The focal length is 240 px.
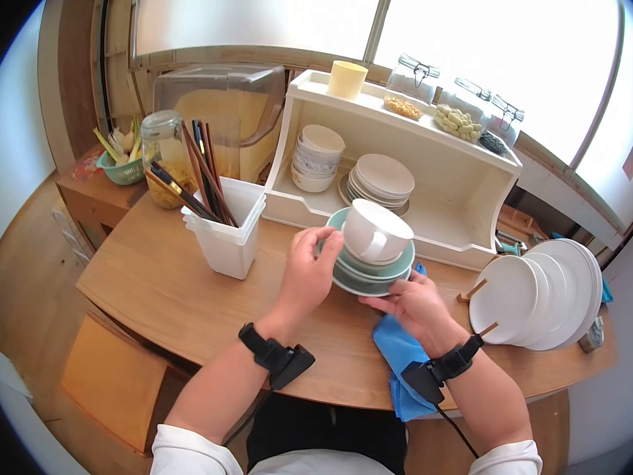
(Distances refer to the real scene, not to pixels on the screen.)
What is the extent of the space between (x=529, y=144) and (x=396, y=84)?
0.509 m

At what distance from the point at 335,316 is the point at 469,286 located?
1.060 ft

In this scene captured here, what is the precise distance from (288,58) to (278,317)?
0.642 meters

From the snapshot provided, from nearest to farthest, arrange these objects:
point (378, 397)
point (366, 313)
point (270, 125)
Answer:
point (378, 397), point (366, 313), point (270, 125)

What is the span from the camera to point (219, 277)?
0.416 meters

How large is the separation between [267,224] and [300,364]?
1.053 feet

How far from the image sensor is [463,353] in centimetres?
23.6

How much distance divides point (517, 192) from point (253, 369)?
3.668 feet

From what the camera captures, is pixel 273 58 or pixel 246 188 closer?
pixel 246 188

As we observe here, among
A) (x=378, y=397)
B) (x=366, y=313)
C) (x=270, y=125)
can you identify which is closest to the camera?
(x=378, y=397)

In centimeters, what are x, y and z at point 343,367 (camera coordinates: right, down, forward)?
(4.0, 20.5, 34.7)

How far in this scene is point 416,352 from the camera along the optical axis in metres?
0.323

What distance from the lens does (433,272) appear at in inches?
19.96

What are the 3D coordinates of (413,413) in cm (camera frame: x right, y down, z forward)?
(14.3, 27.3, 28.2)

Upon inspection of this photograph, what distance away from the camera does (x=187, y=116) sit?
510mm

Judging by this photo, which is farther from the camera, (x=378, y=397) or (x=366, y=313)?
(x=366, y=313)

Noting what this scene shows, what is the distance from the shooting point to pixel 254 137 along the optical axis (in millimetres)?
491

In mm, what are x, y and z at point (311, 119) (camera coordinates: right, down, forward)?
(-18, -322, 610)

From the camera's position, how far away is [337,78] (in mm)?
423

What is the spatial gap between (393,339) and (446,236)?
1.076 feet

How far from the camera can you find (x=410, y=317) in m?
0.299

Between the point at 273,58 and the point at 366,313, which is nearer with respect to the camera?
the point at 366,313

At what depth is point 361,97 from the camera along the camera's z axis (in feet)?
1.562
